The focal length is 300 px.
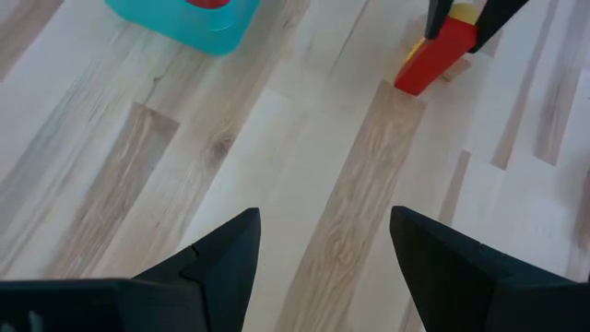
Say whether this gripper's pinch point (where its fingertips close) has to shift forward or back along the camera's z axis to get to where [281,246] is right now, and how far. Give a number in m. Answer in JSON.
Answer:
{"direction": "forward", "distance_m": 0.119}

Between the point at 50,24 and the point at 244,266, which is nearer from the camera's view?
the point at 244,266

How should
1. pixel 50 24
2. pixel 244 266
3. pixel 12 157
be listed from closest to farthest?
pixel 244 266 < pixel 12 157 < pixel 50 24

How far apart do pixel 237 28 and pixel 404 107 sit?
153 mm

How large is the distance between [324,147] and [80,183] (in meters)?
0.187

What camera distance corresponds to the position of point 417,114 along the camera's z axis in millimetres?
262

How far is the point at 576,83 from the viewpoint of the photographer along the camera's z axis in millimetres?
289

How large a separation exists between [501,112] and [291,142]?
19.7 centimetres

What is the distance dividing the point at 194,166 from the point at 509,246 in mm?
269

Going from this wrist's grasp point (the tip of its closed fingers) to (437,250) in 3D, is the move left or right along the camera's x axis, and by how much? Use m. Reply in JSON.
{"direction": "right", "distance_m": 0.026}

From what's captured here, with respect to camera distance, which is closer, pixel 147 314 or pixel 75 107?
pixel 147 314

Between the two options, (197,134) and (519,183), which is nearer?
(197,134)

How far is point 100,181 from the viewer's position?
0.220m

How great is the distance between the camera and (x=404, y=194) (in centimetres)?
24.8

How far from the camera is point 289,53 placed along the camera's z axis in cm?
25.8

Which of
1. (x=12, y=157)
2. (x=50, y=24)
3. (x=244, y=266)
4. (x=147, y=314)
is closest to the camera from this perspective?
(x=147, y=314)

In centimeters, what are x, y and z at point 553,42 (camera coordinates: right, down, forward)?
(25.5, -12.6, 29.5)

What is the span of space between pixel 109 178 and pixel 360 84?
0.216m

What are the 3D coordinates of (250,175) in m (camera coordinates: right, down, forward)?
(-0.037, 0.005, 0.235)

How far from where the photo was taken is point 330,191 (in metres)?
0.241

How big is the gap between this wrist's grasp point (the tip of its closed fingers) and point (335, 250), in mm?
132

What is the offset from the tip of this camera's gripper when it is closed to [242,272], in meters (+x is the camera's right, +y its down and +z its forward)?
(-0.025, 0.010, -0.026)

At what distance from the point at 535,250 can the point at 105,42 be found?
398 millimetres

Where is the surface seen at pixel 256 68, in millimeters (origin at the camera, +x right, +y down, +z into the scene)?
(-35, -85, 251)

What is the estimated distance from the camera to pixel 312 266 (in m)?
0.229

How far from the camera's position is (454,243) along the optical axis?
0.075 m

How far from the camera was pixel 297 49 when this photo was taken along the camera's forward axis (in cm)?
25.9
